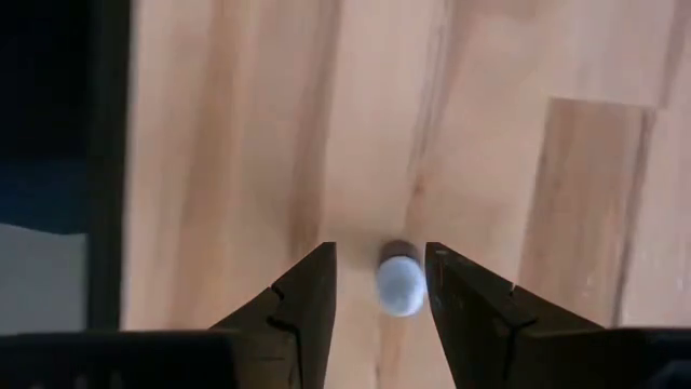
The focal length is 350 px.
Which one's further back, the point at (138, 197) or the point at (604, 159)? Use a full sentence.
In terms of distance to the camera, between the point at (138, 197) and the point at (604, 159) the larger belongs to the point at (138, 197).

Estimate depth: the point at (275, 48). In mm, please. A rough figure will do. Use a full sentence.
The camera's distance to the point at (275, 48) comes out to 151 mm.

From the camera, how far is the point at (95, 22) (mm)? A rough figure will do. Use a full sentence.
The distance between the lens and the point at (95, 22) is 159 mm.

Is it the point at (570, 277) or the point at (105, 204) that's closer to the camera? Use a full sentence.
Looking at the point at (570, 277) and the point at (105, 204), the camera sits closer to the point at (570, 277).

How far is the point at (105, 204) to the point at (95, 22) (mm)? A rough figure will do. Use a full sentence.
The vector from the point at (105, 204) to the point at (95, 22) has a length of 85 mm.

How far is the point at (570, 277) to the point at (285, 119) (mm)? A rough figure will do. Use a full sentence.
The straight-line distance between the point at (570, 277) and the point at (285, 119) is 138 mm.

